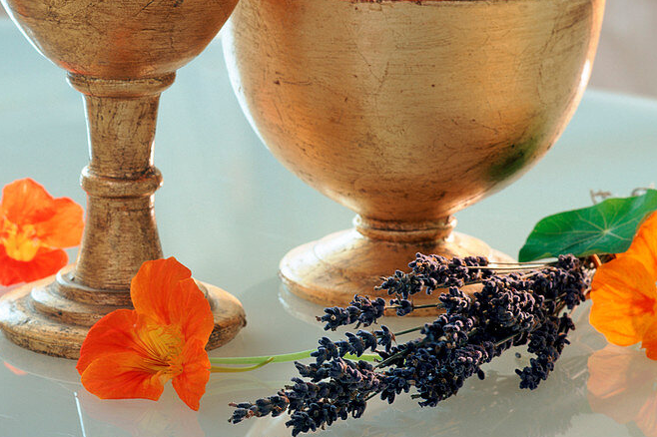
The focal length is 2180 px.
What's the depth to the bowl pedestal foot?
Approx. 87.2 centimetres
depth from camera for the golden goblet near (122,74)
Approx. 80.0 centimetres
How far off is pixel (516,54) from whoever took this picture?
Approx. 82.1 centimetres
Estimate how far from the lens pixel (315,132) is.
Approx. 83.8 centimetres
